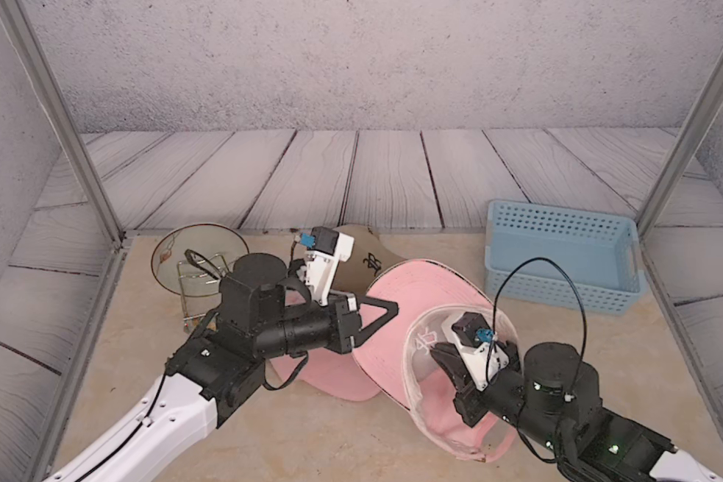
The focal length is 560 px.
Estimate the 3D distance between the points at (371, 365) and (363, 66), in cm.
56.3
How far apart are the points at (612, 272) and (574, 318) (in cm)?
15.0
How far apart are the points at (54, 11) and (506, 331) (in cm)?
86.9
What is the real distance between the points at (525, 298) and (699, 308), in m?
0.334
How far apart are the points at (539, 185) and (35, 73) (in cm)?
98.3
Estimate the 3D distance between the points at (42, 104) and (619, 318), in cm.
114.2
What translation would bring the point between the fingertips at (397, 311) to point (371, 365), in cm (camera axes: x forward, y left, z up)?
-1.0, 3.3, -6.6
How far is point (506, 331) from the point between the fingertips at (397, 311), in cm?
15.2
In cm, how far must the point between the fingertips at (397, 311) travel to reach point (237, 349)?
21.2
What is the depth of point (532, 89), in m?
1.010
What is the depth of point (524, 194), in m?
1.203
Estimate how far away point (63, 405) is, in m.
1.000
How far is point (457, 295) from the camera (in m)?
0.697
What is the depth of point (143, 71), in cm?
98.6
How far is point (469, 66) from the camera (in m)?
0.982
